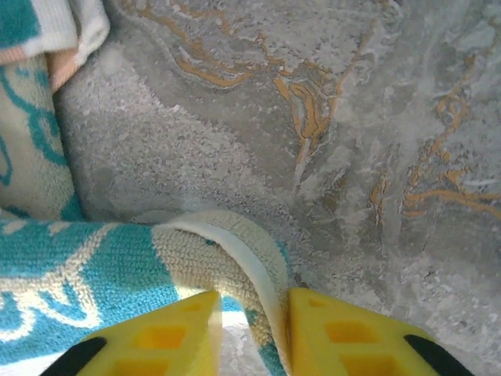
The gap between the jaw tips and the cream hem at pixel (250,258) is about 0.6 in.
